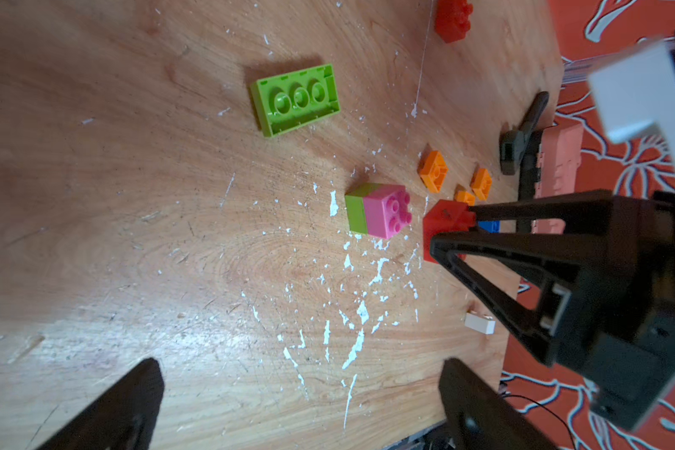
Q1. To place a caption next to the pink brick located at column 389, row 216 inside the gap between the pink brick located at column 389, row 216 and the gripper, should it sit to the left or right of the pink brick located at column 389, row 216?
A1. left

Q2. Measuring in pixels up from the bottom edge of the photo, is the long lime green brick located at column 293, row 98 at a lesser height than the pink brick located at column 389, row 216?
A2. no

